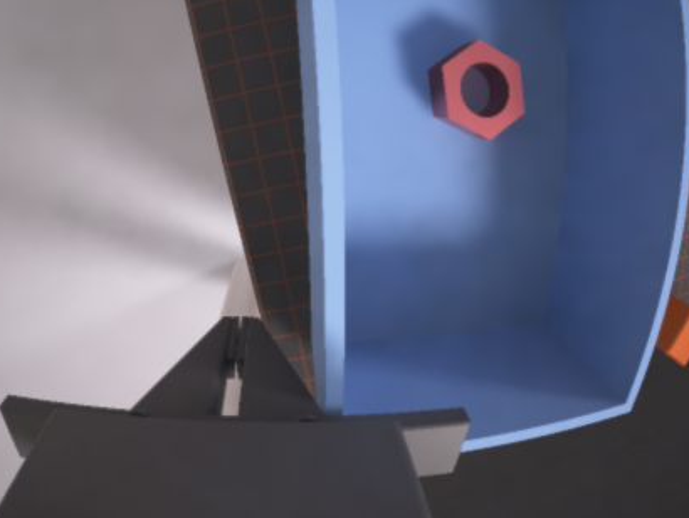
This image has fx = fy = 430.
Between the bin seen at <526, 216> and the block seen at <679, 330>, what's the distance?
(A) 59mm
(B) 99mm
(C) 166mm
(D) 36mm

B

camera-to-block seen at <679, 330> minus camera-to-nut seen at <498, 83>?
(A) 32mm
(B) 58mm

A

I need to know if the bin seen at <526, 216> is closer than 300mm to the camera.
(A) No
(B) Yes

B

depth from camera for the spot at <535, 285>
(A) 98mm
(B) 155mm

B

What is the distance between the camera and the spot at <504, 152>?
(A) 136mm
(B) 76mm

A

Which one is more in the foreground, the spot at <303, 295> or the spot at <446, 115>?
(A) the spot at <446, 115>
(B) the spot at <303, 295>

A

